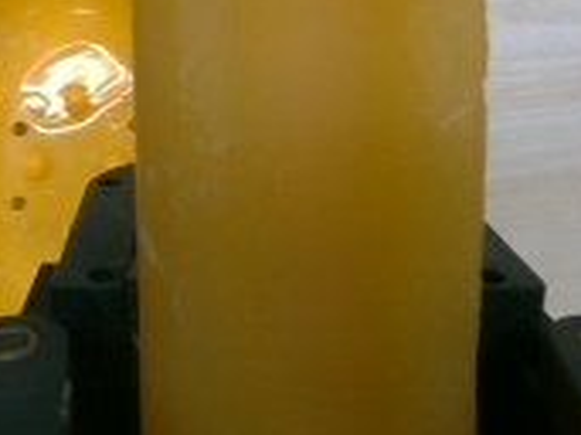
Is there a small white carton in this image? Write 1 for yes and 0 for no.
0
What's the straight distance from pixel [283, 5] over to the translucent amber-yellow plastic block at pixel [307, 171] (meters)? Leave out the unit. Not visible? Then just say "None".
0.014
